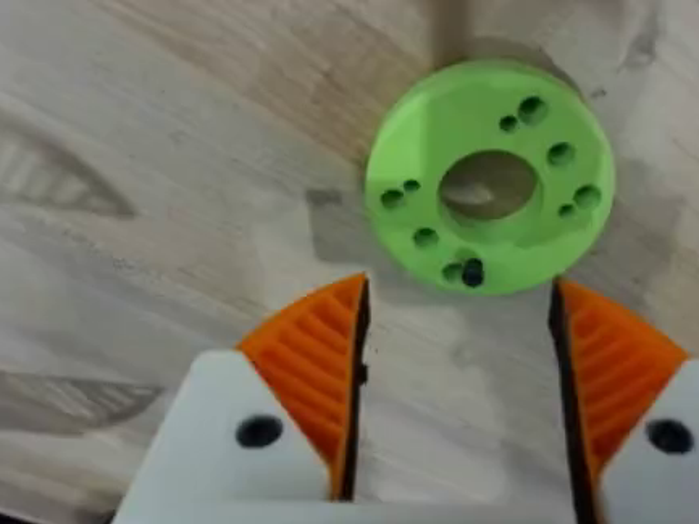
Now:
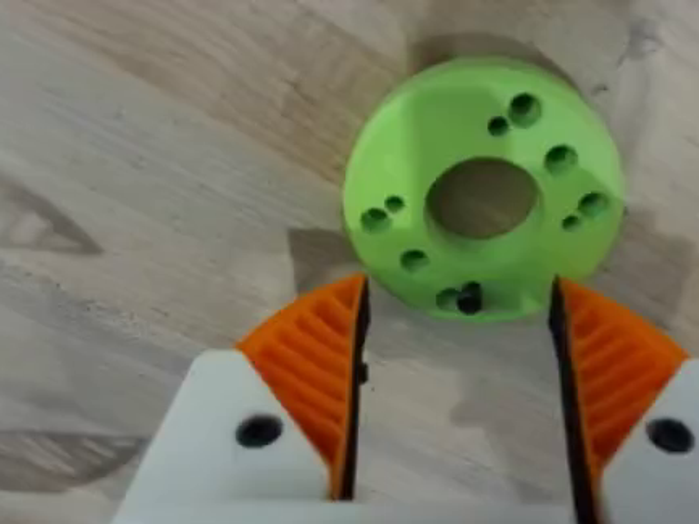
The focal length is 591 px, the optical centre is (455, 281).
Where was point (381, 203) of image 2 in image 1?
[399, 186]
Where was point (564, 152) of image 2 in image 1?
[564, 149]
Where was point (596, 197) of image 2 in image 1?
[590, 189]
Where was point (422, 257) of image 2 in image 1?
[432, 234]
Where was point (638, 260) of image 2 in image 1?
[623, 245]
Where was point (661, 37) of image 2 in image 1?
[655, 52]
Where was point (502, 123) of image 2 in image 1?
[512, 121]
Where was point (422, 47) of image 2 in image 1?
[443, 47]
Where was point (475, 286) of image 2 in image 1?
[478, 263]
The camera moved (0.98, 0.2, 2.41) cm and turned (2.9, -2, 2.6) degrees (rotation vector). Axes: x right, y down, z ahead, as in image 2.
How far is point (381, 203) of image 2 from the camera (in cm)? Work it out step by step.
Match in image 1: (399, 186)
Lens distortion: small
Corrected for the turn = (399, 186) rotated by (-2.9, 2, -2.6) degrees = (417, 219)
Parallax in x = 417 - 381 = 36 px
Pixels from centre = 417 - 455 = -38 px
Depth = (focal length · move right - pixels from centre · move ahead) / parallax = (591 · 0.98 - (-38) · 2.41) / 36 = (579.18 - (-91.58)) / 36 = 670.76 / 36 = 18.6 cm
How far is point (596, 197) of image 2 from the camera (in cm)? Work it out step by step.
Match in image 1: (590, 189)
Lens distortion: small
Corrected for the turn = (590, 189) rotated by (-2.9, 2, -2.6) degrees = (607, 212)
Parallax in y = 212 - 197 = 15 px
Pixels from centre = 212 - 281 = -69 px
Depth = (focal length · move down - pixels from centre · move ahead) / parallax = (591 · 0.2 - (-69) · 2.41) / 15 = (118.2 - (-166.29)) / 15 = 284.49 / 15 = 19.0 cm
